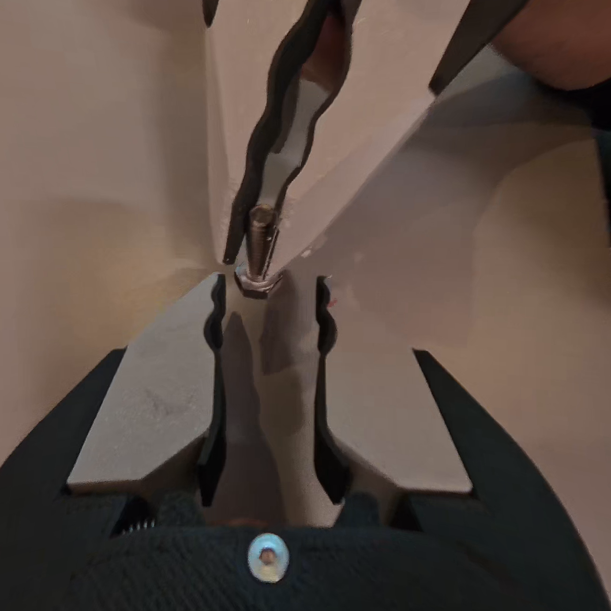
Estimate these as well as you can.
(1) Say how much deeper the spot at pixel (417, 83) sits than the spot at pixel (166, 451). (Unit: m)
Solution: Roughly 0.026 m.
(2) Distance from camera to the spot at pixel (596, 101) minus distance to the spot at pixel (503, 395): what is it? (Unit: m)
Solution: 0.086 m farther.
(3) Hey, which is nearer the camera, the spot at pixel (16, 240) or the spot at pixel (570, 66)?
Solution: the spot at pixel (16, 240)
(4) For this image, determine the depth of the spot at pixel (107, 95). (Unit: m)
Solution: 0.201 m, roughly.
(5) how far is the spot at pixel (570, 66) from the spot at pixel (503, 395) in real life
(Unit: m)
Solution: That's roughly 0.212 m.
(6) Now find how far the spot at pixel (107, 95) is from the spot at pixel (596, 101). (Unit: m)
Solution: Roughly 0.323 m.
